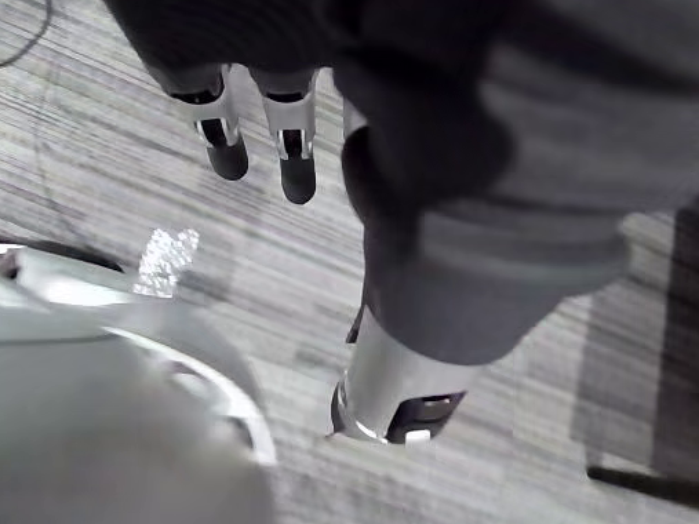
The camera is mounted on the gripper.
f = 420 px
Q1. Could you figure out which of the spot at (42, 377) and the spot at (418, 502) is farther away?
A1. spot at (418, 502)

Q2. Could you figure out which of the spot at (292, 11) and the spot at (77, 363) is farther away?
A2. spot at (77, 363)

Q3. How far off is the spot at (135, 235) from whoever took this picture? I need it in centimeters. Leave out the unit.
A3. 52.8

